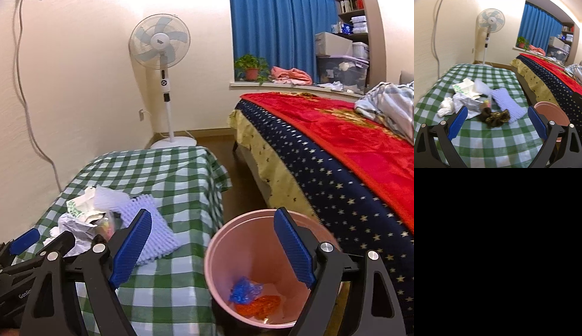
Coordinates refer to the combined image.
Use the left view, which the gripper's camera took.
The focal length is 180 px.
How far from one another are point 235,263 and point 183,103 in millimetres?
1434

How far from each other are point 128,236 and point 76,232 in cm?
28.0

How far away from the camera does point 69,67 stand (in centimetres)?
45.2

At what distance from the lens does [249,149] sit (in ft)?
2.811

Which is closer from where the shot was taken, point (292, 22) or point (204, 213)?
point (204, 213)

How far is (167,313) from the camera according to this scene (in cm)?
18.1

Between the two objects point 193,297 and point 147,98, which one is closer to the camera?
point 193,297

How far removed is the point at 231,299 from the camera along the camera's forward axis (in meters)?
0.375

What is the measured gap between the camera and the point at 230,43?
1.303 metres

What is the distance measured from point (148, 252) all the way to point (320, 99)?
3.893 feet

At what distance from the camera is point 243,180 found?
1082 mm

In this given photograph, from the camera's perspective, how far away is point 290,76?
4.910 ft

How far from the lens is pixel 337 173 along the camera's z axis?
0.270m

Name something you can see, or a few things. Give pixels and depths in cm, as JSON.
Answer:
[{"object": "blue wrapper", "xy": [246, 291], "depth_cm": 39.0}, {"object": "pink bin", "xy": [212, 266], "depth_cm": 28.1}]

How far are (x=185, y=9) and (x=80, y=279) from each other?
178.5 cm

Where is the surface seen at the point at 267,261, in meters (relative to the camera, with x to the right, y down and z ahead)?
(0.152, 0.240, 0.403)

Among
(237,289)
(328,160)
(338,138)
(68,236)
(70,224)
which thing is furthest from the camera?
(237,289)

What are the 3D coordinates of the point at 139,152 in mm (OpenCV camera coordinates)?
(-248, -57, 639)
